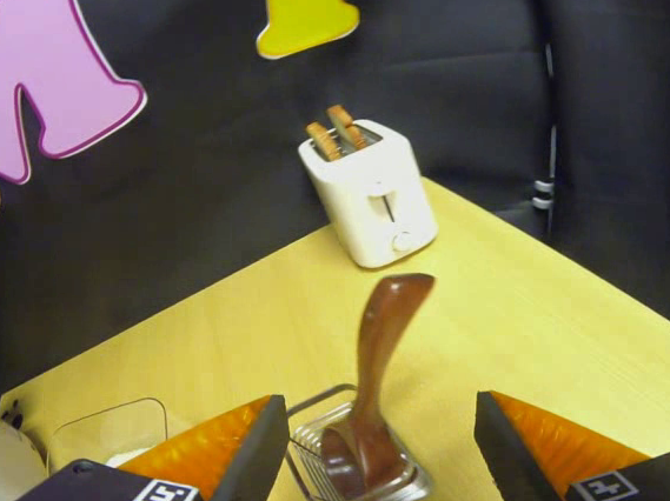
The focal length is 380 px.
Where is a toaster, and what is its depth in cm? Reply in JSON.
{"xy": [371, 189], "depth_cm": 42.7}
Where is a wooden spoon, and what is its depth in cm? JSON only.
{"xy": [375, 373], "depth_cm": 18.0}
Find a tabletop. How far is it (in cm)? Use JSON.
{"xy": [552, 336], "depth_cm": 32.2}
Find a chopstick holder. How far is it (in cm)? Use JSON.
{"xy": [413, 489], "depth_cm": 19.1}
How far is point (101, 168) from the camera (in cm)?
39.3
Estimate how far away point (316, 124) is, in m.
0.521
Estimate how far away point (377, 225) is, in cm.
45.6
